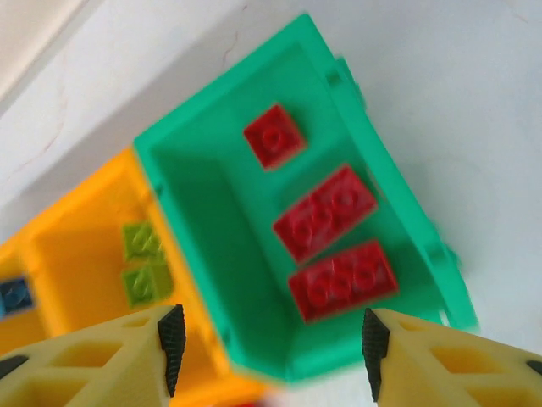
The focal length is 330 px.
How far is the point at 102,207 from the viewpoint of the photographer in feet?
0.787

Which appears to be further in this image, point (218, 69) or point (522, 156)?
point (218, 69)

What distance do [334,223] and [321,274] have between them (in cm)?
3.4

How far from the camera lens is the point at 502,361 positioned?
0.204 feet

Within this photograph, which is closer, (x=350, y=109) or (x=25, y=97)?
(x=350, y=109)

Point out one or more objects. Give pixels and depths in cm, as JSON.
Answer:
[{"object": "green bin", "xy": [220, 229], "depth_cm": 21.3}]

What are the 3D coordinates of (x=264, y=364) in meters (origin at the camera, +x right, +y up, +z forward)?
(-0.003, -0.090, 0.186)

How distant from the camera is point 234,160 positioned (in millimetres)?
254

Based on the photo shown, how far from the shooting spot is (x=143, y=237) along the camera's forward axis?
0.266m

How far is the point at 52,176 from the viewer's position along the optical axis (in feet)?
1.093

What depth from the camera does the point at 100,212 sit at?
24.8cm

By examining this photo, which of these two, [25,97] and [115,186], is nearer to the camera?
[115,186]

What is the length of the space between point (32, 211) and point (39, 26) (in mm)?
185

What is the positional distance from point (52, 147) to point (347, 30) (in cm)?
29.7

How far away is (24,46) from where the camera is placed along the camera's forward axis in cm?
33.2

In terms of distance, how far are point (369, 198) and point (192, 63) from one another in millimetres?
177

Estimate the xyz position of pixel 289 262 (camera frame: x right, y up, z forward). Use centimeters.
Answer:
(1.4, -4.3, 24.3)

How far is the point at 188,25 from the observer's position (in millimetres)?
266
